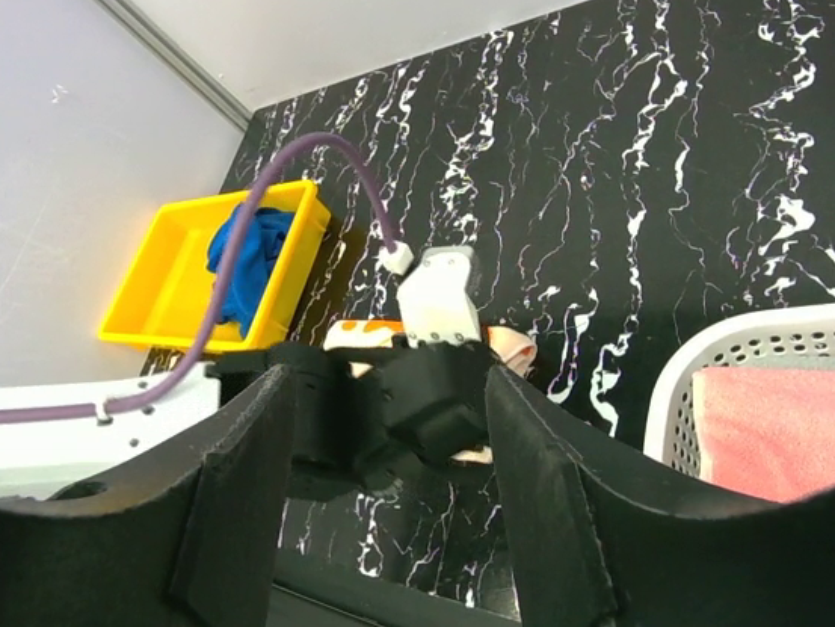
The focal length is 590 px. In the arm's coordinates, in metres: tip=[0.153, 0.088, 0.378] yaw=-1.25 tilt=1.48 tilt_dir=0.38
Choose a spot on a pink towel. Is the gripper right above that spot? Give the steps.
Pink towel: at (785, 434)
Going straight down, the gripper lands at: (690, 580)
Error right in the picture ~ 0.084 m
Error up in the picture ~ 0.049 m
Picture right, in the arm's axes = (cos(yaw), sin(yaw)) = (cos(-1.25), sin(-1.25)) = (0.315, -0.949)
Picture up, in the arm's axes = (-sin(yaw), cos(yaw)) = (0.949, 0.315)
Move = error right * picture right + error up * picture up = 0.084 * (0.315, -0.949) + 0.049 * (0.949, 0.315) = (0.073, -0.064) m
New position = tip + move = (0.153, 0.088) + (0.073, -0.064) = (0.226, 0.024) m
Length of the move = sqrt(0.073**2 + (-0.064)**2) = 0.097 m
Lined up (within 0.02 m)? 0.097 >= 0.02, so no
